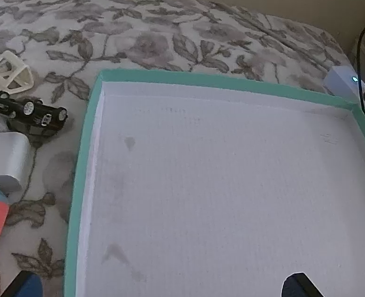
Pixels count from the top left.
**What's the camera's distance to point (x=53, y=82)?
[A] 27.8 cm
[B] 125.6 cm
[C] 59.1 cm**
[A] 27.8 cm

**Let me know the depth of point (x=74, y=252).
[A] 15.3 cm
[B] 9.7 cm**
[A] 15.3 cm

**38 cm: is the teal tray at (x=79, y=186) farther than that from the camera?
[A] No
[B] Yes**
[A] No

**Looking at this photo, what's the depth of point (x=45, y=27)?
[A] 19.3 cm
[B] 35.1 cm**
[B] 35.1 cm

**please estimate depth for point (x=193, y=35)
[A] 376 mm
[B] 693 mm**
[A] 376 mm

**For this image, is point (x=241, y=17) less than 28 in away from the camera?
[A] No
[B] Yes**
[B] Yes

